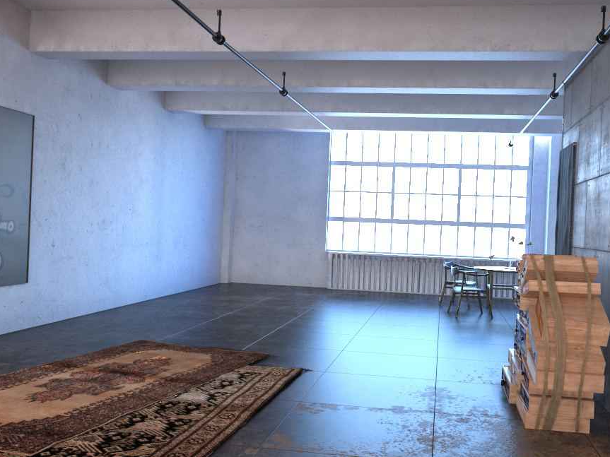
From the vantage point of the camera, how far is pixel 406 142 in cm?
1442

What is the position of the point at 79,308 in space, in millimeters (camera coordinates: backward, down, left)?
(-9343, 1158, 3255)

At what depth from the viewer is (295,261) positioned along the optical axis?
14.9m

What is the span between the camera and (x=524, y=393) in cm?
481

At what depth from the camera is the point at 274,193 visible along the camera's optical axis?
15.0 meters

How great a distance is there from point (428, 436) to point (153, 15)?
587cm

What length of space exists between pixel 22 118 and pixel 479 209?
9653mm

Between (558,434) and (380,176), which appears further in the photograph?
(380,176)

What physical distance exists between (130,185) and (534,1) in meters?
6.93

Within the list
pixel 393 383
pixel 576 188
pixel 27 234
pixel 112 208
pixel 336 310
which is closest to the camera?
pixel 393 383

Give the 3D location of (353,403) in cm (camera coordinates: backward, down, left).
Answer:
(-514, 144, -40)

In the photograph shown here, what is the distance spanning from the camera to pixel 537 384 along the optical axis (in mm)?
4342

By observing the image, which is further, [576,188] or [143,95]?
[143,95]

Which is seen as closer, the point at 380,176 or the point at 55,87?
the point at 55,87

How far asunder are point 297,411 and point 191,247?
28.5ft

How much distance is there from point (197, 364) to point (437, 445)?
290cm

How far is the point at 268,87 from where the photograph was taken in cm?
935

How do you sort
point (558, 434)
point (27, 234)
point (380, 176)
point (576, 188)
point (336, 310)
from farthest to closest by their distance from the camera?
point (380, 176), point (336, 310), point (27, 234), point (576, 188), point (558, 434)

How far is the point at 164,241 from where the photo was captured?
1197cm

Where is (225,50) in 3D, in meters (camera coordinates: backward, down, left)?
(-7.48, -2.10, 0.93)

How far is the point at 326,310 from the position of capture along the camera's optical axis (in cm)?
1077

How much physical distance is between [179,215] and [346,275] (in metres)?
4.07

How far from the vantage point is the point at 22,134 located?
26.1 feet
